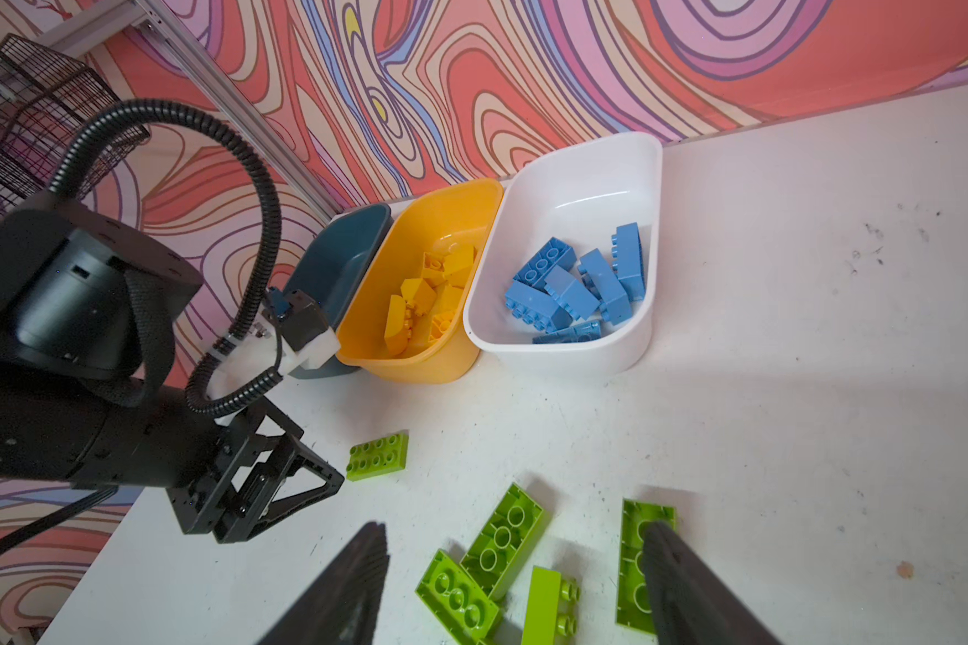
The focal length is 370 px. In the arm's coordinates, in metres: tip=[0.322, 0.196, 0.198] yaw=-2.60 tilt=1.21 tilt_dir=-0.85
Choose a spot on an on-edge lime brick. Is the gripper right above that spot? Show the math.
On-edge lime brick: at (499, 551)
Going straight down, the gripper lands at: (626, 608)
Error right in the image ~ -0.081 m
Error up in the image ~ 0.034 m
Image right, in the arm's axes = (cos(yaw), sin(yaw)) = (cos(-2.60), sin(-2.60)) = (-0.857, -0.516)
Image up, in the arm's axes = (-sin(yaw), cos(yaw)) = (0.516, -0.857)
Move = error right * image right + error up * image up = -0.081 * (-0.857, -0.516) + 0.034 * (0.516, -0.857) = (0.087, 0.013) m
Goal = tip + move = (0.322, 0.196) + (0.087, 0.013) = (0.409, 0.209) m
Length of the move = sqrt(0.087**2 + 0.013**2) = 0.088 m
Lined up (within 0.02 m)? 0.088 >= 0.02, so no
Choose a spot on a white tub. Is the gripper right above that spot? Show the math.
White tub: at (587, 187)
Going straight down, the gripper lands at: (626, 608)
Error right in the image ~ 0.035 m, after correcting for the viewing angle (in raw pixels, the point is left of the landing spot)
Error up in the image ~ 0.372 m
Image right, in the arm's axes = (cos(yaw), sin(yaw)) = (cos(-2.60), sin(-2.60)) = (-0.857, -0.516)
Image up, in the arm's axes = (-sin(yaw), cos(yaw)) = (0.516, -0.857)
Move = error right * image right + error up * image up = 0.035 * (-0.857, -0.516) + 0.372 * (0.516, -0.857) = (0.162, -0.337) m
Goal = tip + move = (0.322, 0.196) + (0.162, -0.337) = (0.484, -0.141) m
Length of the move = sqrt(0.162**2 + (-0.337)**2) = 0.374 m
Lined up (within 0.02 m)? 0.374 >= 0.02, so no
